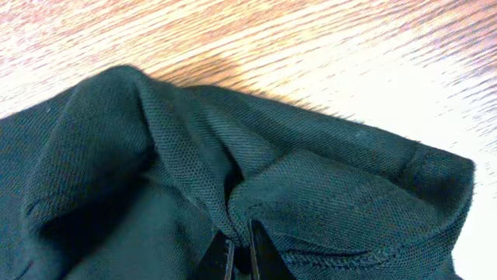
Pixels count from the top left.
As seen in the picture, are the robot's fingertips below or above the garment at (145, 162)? below
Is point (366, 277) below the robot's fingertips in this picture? yes
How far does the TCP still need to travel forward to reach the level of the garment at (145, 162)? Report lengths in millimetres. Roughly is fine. roughly 17 millimeters
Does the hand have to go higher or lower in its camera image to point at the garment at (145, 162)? up
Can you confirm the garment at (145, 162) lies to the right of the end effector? no
